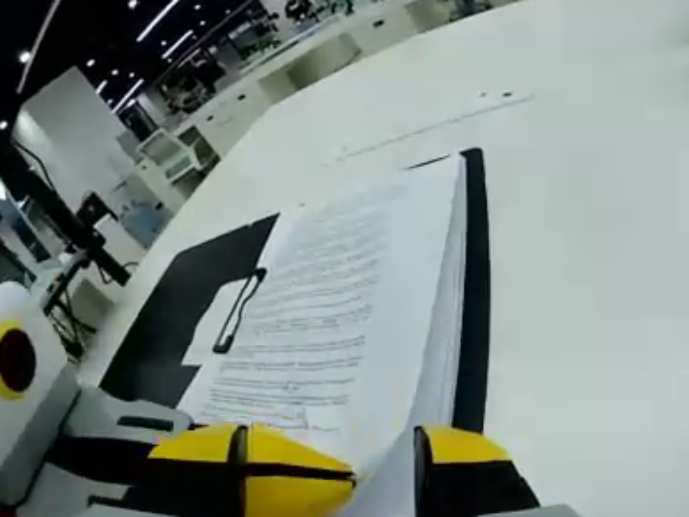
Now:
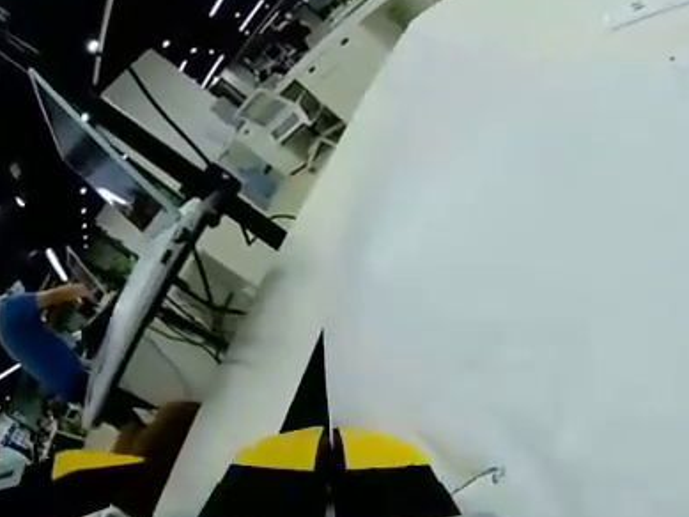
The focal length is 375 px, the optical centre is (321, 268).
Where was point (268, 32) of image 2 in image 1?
[186, 67]
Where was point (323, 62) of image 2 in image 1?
[220, 113]
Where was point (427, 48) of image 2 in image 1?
[251, 149]
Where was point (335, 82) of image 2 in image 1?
[227, 133]
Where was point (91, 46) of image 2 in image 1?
[23, 57]
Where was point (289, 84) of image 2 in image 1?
[188, 128]
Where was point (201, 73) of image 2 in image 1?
[117, 95]
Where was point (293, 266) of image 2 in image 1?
[124, 301]
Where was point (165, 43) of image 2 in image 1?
[90, 62]
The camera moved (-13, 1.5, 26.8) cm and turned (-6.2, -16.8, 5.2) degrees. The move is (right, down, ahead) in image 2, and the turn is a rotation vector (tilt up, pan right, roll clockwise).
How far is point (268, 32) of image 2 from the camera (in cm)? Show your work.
Match in image 1: (186, 67)
Lens distortion: too large to triangulate
Estimated depth ~ 450.2 cm
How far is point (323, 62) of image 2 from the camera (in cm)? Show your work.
Match in image 1: (220, 113)
Lens distortion: too large to triangulate
Estimated depth ~ 231.3 cm
